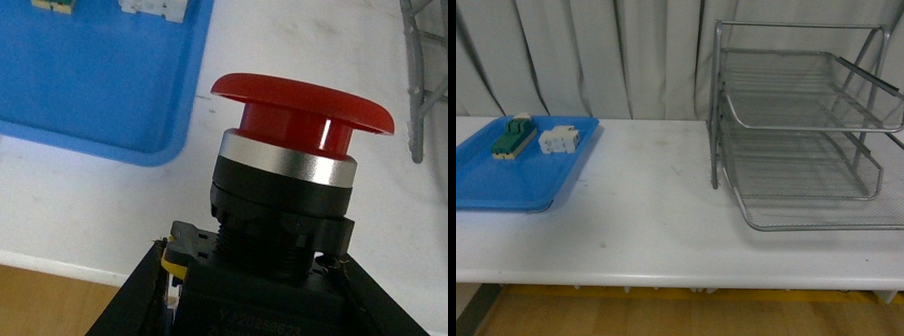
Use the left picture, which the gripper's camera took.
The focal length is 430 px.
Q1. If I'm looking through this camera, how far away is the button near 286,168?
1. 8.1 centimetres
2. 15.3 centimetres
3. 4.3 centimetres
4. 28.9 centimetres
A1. 1. 8.1 centimetres

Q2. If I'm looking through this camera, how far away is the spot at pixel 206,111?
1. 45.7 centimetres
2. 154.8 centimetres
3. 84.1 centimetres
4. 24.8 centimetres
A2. 1. 45.7 centimetres

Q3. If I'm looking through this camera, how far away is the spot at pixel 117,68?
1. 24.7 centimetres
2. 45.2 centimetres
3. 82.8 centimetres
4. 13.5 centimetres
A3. 2. 45.2 centimetres

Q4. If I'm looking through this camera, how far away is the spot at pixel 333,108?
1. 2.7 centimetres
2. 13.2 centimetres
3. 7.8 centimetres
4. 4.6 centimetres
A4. 3. 7.8 centimetres

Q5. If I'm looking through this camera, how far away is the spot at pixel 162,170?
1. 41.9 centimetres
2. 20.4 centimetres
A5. 1. 41.9 centimetres

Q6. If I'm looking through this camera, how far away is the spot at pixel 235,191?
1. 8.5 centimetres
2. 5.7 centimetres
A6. 1. 8.5 centimetres

